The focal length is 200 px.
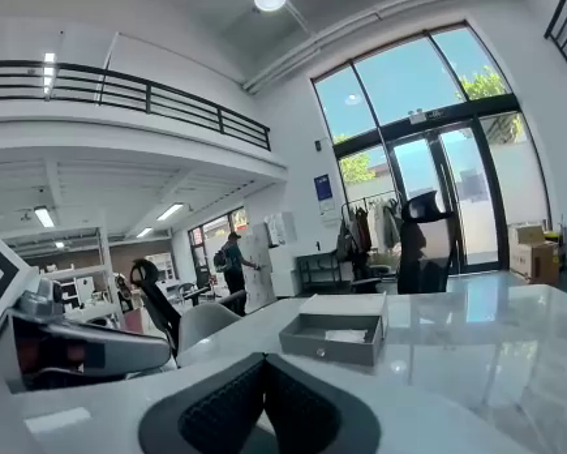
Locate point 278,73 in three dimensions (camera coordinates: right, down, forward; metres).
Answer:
(-0.065, -3.319, 3.791)

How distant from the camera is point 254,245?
4.01m

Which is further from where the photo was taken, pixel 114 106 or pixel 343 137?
pixel 343 137

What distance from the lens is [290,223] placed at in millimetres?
3976

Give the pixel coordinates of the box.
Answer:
[333, 338]

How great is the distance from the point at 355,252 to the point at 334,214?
0.80 metres

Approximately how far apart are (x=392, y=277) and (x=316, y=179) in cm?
224.3

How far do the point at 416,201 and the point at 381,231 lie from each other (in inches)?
70.65

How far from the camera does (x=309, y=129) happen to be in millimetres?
3816

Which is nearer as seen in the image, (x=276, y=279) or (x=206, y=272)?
(x=276, y=279)

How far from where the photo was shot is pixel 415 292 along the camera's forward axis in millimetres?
1097

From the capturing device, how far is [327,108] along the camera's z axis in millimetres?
3808

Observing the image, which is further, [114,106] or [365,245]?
[365,245]

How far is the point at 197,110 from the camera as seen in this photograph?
9.501ft

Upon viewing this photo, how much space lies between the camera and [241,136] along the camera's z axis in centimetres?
359.9

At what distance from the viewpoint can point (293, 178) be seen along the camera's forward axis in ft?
13.18

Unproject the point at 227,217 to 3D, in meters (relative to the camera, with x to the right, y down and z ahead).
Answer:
(-1.474, -0.278, 5.085)

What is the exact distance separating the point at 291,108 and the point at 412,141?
2463 millimetres
